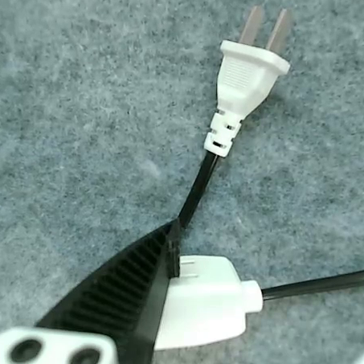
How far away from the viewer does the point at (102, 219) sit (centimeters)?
I'd estimate 14.3 centimeters.
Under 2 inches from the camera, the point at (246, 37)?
no
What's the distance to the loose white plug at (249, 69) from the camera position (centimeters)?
12.0 centimeters, roughly.
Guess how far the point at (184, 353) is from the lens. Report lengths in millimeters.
143 millimeters, roughly.
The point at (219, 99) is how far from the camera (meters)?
Depth: 0.128 meters.
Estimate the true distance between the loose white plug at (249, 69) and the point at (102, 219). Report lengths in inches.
I get 3.1 inches.
